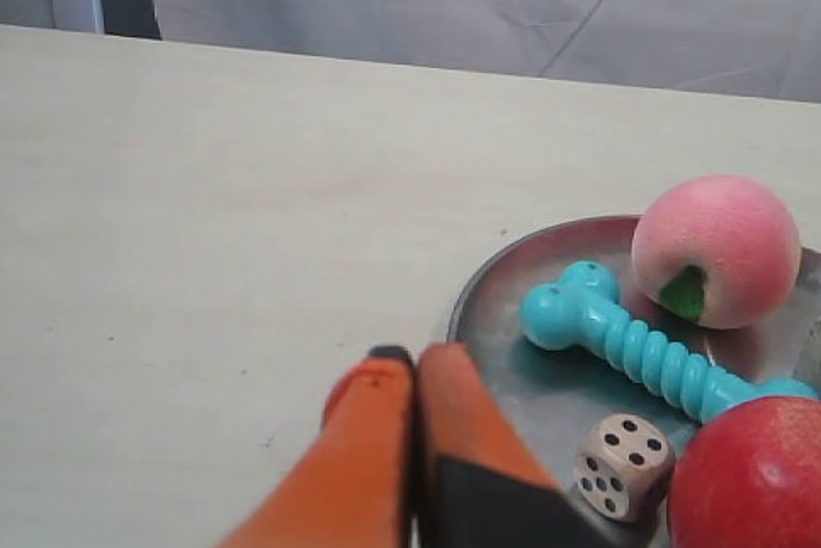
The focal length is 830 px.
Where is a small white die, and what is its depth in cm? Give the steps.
Location: (622, 465)
Edge pixels: (600, 512), (644, 420)
Size in the image = √((644 − 600)² + (512 − 420)²) = 102 px
True size ≈ 3.9 cm
Distance = focal length × true size ÷ size in the image = 830 × 3.9 ÷ 102 = 31.7 cm
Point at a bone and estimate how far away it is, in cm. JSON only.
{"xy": [634, 348], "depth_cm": 37.8}
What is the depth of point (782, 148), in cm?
62.1
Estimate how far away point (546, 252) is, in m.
0.456
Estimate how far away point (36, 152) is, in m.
0.522
